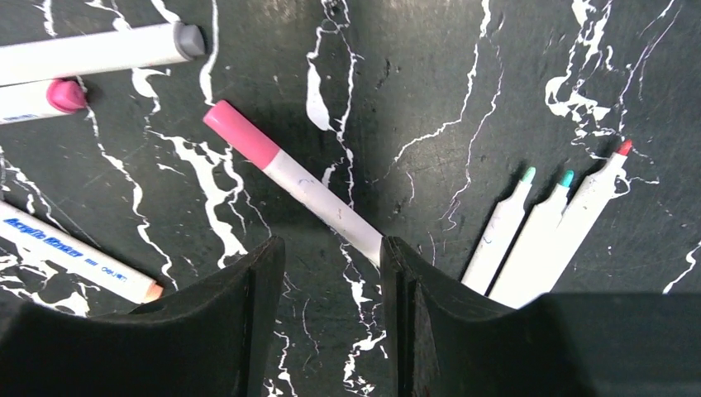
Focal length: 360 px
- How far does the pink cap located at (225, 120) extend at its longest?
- About 3.0 cm
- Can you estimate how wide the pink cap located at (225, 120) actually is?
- About 1.2 cm
